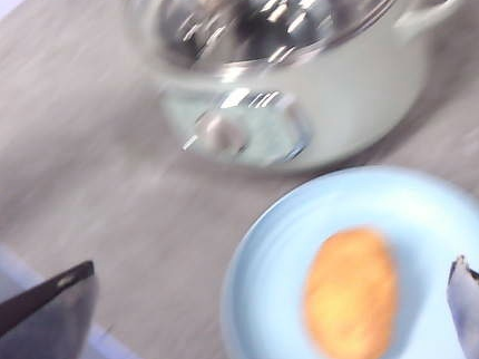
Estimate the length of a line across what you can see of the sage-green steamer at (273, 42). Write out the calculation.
True size: about 23.6 cm
Opposite edges: (130, 42), (426, 42)
Apparent size = 426 - 130 = 296 px
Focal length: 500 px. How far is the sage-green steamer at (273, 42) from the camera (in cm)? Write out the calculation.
Distance = focal length * true size / apparent size = 500 * 23.6 / 296 = 39.9 cm
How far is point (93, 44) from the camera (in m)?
0.67
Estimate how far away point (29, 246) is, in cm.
48.7
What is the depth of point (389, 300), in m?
0.32
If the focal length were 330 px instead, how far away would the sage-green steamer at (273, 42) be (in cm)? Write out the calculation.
Distance = focal length * true size / apparent size = 330 * 23.6 / 296 = 26.3 cm
